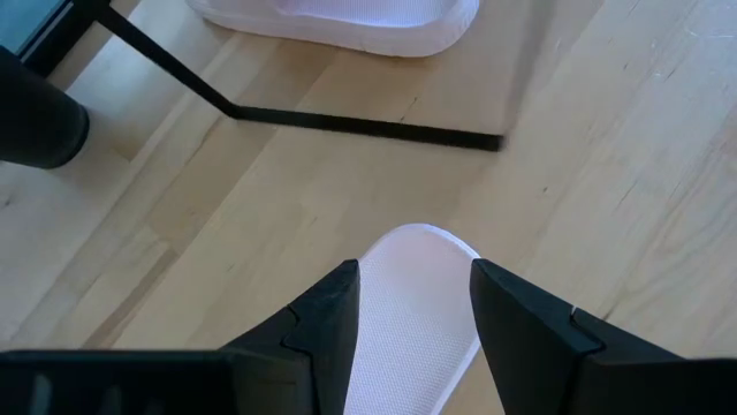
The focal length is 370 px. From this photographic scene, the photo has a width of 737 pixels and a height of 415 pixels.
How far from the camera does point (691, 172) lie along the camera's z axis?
209mm

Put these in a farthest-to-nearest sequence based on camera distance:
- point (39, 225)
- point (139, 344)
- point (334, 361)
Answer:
1. point (39, 225)
2. point (139, 344)
3. point (334, 361)

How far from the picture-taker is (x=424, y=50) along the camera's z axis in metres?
0.253

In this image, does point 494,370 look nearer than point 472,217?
Yes

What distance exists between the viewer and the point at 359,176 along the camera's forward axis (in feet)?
0.821

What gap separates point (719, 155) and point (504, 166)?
0.116m

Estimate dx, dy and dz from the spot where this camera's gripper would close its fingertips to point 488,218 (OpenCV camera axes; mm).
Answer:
(61, -15, 116)

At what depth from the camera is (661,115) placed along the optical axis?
8.66 inches

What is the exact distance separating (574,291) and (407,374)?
0.340 ft

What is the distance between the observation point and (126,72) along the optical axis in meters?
0.321

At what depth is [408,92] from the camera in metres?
0.258

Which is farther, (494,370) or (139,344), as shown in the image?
(139,344)

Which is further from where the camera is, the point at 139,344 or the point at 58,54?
the point at 58,54

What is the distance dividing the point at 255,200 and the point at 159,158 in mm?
94

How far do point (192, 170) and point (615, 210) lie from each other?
285mm

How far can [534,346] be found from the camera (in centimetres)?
6.1

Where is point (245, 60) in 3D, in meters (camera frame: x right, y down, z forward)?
(-0.100, -0.120, 0.295)

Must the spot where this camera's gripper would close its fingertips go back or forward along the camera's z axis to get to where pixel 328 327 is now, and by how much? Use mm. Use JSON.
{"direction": "back", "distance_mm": 44}

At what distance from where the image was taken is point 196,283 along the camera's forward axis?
257 millimetres

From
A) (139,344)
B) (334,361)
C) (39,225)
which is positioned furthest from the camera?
(39,225)

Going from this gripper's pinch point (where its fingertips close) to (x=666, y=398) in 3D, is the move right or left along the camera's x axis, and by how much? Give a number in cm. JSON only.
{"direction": "right", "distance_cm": 2.0}

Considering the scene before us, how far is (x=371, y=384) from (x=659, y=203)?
0.191 meters

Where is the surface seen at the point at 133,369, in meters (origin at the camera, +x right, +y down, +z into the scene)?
(-0.022, 0.015, 0.034)

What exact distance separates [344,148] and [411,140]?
46mm

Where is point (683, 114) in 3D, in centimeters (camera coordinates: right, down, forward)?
(18.4, -5.7, 21.8)

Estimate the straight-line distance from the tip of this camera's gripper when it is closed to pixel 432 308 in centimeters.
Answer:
10.3

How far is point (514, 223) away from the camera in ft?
0.730
